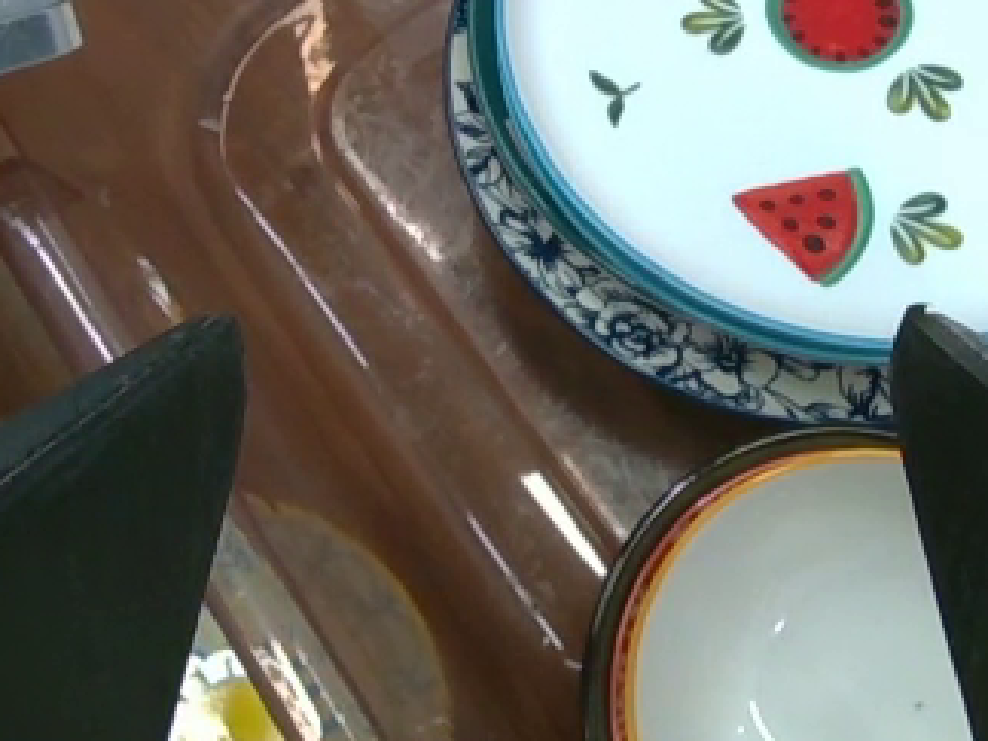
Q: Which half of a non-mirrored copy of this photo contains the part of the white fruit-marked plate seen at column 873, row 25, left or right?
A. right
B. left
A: A.
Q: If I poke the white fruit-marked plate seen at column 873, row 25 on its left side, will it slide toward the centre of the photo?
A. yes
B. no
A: B.
